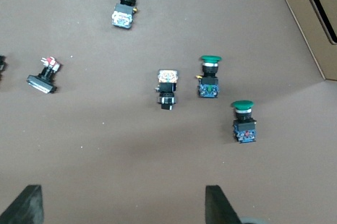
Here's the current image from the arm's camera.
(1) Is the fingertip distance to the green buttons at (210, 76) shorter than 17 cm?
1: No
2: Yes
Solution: 1
